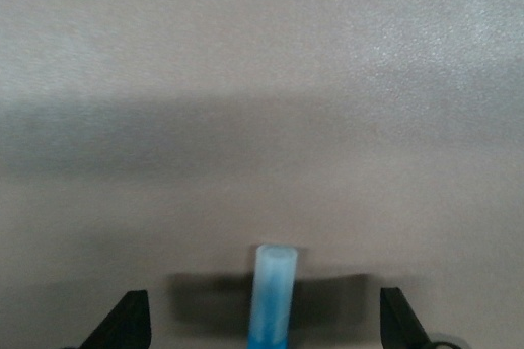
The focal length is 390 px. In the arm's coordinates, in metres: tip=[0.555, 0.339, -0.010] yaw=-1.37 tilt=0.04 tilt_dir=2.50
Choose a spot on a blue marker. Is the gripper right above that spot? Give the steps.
Blue marker: at (271, 323)
Spot straight below the gripper: (265, 295)
Gap right in the picture: about 0.003 m
Gap up in the picture: about -0.004 m
Picture right, in the arm's axes = (cos(yaw), sin(yaw)) = (cos(-1.37), sin(-1.37)) = (0.199, -0.980)
Picture up, in the arm's axes = (-sin(yaw), cos(yaw)) = (0.980, 0.199)
Move = gap right * picture right + gap up * picture up = 0.003 * (0.199, -0.980) + (-0.004) * (0.980, 0.199) = (-0.003, -0.004) m
Target = tip + move = (0.555, 0.339) + (-0.003, -0.004) = (0.552, 0.335) m
Distance to move = sqrt((-0.003)^2 + (-0.004)^2) = 0.005 m
Lined up (within 0.02 m)? 0.005 < 0.02, so yes
